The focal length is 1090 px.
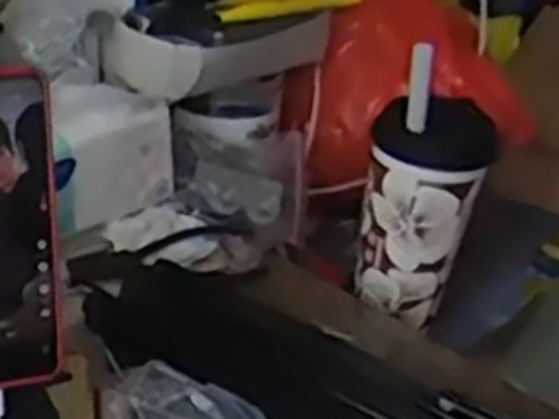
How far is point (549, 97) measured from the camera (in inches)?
43.84

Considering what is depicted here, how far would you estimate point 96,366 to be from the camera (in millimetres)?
664

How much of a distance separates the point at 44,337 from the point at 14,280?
3.6 cm

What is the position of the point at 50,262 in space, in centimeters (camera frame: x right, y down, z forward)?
(-11.9, 2.8, 55.5)

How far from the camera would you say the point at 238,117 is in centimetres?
91.7

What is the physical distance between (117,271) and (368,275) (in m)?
0.201

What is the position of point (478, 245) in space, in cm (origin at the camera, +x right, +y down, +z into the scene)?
(20.2, 3.9, 119.3)

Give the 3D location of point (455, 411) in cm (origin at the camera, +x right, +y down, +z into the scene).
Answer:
(10.3, 12.2, 68.3)

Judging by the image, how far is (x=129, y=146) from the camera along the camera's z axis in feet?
2.662

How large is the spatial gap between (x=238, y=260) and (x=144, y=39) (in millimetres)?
191

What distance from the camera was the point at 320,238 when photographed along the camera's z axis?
1.037 m

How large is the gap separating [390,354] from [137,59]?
305mm

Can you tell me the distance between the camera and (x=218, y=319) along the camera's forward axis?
0.733 meters

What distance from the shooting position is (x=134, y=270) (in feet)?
2.624

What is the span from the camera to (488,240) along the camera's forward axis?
1181 millimetres

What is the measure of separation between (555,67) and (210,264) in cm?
48.4

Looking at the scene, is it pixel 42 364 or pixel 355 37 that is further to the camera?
pixel 355 37

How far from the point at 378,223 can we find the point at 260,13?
214 mm

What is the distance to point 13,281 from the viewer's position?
544mm
